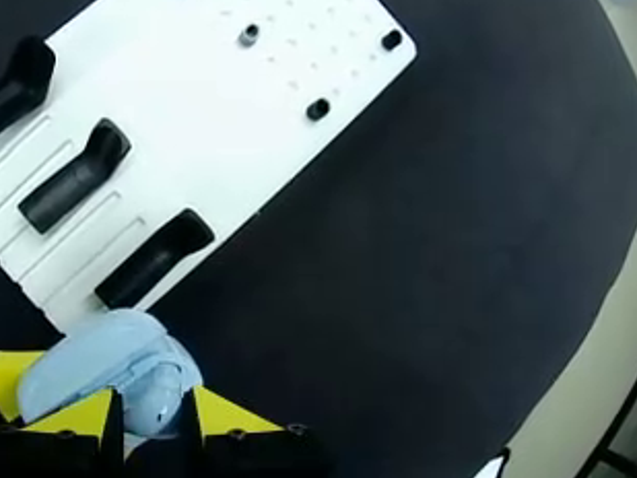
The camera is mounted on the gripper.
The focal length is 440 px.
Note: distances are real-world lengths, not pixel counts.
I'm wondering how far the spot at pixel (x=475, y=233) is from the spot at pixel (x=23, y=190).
Approx. 30.1 cm.
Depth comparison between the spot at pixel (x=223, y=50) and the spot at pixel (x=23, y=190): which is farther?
The spot at pixel (x=223, y=50).
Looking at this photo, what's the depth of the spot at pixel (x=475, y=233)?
Approx. 31.4 cm.
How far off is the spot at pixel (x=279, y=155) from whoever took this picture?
Approx. 25.1 cm.
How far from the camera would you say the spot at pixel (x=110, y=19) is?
Approx. 21.0 cm.
